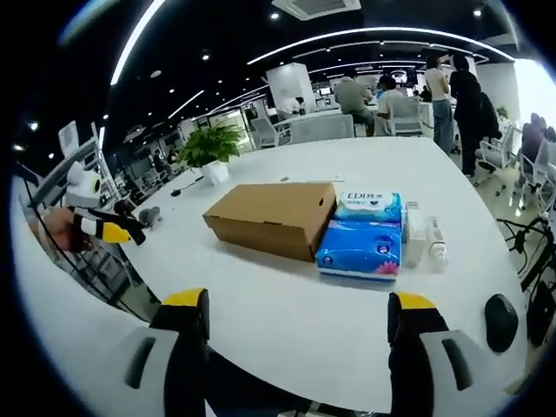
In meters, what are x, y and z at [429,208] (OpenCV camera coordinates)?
(0.344, -0.009, 0.353)

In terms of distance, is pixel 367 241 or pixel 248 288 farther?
pixel 248 288

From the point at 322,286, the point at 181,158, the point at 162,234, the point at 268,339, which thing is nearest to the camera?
the point at 268,339

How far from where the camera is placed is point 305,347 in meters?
0.21

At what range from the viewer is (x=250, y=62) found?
11.783ft

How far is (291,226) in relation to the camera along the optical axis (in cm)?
30.8

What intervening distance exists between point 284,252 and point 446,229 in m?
0.36

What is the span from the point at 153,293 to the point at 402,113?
8.886 feet

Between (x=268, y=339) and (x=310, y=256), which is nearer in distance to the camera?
(x=268, y=339)

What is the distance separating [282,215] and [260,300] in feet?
0.53

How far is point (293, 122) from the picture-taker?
1250 mm

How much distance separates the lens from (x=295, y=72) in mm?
3741

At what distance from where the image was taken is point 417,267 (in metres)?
0.25

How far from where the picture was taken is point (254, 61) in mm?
3580

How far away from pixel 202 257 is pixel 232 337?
25.7 cm

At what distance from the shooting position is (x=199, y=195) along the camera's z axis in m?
0.88

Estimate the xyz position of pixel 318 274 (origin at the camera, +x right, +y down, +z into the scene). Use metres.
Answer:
(0.053, 0.112, 0.316)

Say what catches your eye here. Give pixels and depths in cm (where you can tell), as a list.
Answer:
- shoe box (274, 217): 34.2 cm
- black mouse (501, 321)
- plant (211, 145): 83.6 cm
